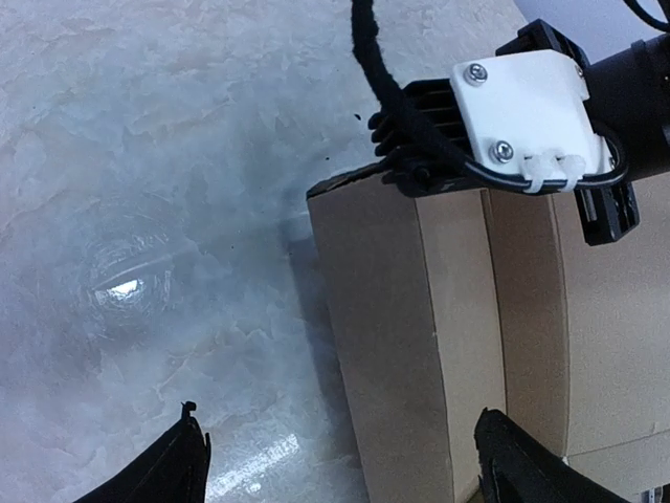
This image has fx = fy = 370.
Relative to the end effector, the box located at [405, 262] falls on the right.
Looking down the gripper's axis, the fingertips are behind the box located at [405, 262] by 7.9 cm.
